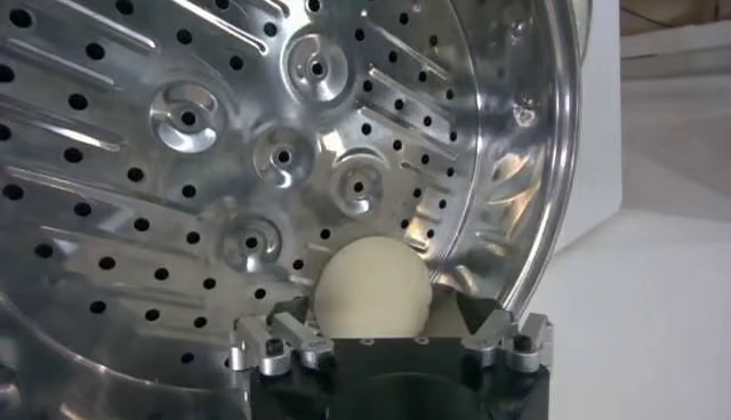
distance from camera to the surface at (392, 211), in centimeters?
approximately 25.2 centimeters
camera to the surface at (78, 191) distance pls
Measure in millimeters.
approximately 170 millimeters
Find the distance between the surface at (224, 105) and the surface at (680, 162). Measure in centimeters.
approximately 87.3 centimeters
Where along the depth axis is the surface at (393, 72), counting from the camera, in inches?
approximately 9.0 inches
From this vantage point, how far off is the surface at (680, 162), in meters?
approximately 0.729 meters
